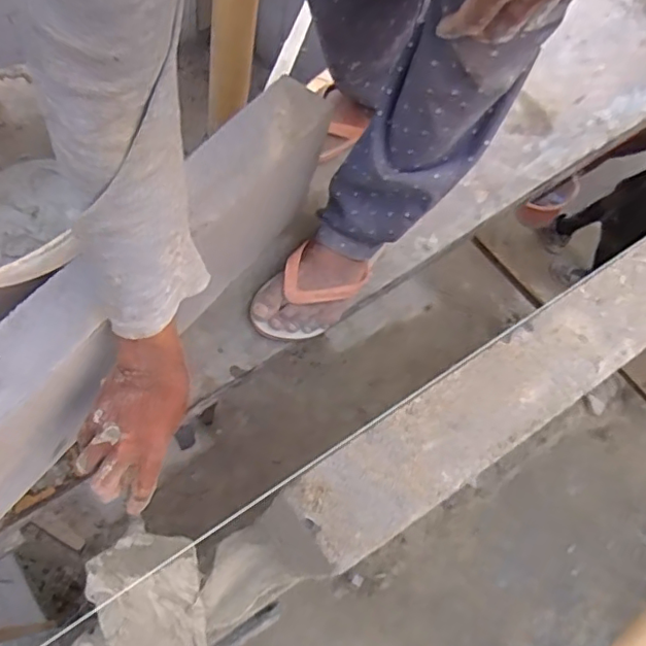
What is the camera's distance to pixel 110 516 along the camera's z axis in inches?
99.93

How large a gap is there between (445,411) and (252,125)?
1.250 feet

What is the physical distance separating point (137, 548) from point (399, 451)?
259mm

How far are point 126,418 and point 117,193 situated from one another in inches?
8.21

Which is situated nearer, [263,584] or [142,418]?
[142,418]

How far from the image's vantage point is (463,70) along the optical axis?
55.0 centimetres

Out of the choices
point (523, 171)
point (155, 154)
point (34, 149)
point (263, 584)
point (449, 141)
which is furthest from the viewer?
point (523, 171)

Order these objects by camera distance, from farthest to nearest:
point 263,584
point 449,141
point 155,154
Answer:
point 449,141, point 263,584, point 155,154

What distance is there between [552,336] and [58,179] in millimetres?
583

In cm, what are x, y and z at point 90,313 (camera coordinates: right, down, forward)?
(-21.3, -0.8, 50.6)

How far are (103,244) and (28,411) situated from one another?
0.193 m

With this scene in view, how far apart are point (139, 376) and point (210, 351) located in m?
0.248

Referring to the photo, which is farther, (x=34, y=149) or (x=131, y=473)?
(x=34, y=149)

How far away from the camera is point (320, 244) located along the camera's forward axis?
2.505 feet

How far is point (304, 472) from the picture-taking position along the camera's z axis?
429mm

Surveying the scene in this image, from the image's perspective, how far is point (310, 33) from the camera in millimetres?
1154

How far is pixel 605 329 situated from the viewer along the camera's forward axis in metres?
0.533

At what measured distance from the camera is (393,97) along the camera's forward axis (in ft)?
2.131

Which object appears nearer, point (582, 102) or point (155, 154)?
point (155, 154)

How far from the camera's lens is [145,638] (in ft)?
1.661

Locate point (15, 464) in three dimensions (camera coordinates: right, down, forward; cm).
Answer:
(-30.9, 14.2, 53.8)

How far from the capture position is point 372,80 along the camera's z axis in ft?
2.729

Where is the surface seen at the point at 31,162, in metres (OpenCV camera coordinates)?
(-0.368, -0.202, 0.701)
